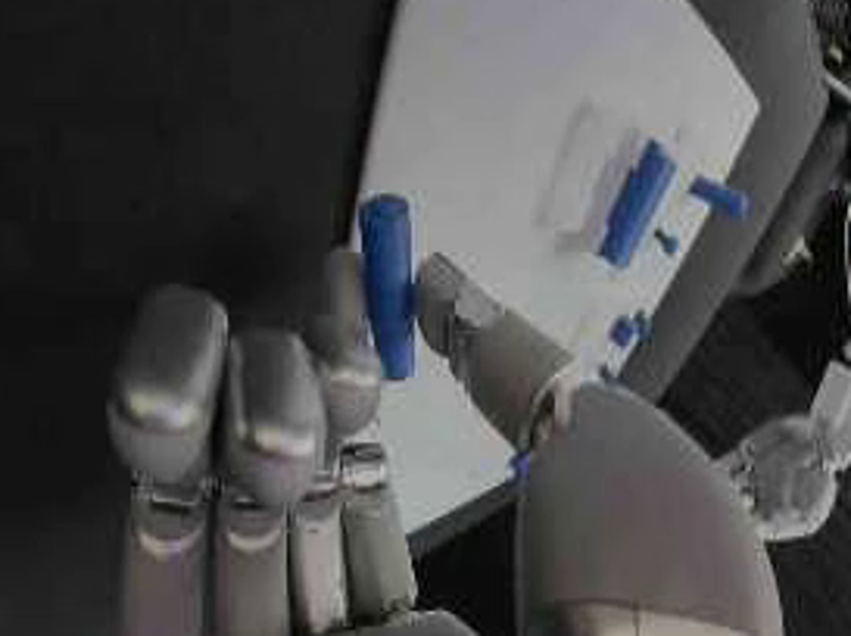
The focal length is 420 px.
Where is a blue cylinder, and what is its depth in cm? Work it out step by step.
Pixel: (631, 219)
Edge pixels: (608, 259), (663, 150)
Size in the image = √((663 − 608)² + (259 − 150)²) = 122 px
Actual size ≈ 5.8 cm
Depth = focal length × actual size ÷ size in the image = 420 × 5.8 ÷ 122 = 20.0 cm
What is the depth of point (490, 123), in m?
0.16
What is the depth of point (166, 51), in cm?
8.9
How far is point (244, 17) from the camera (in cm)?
9.5
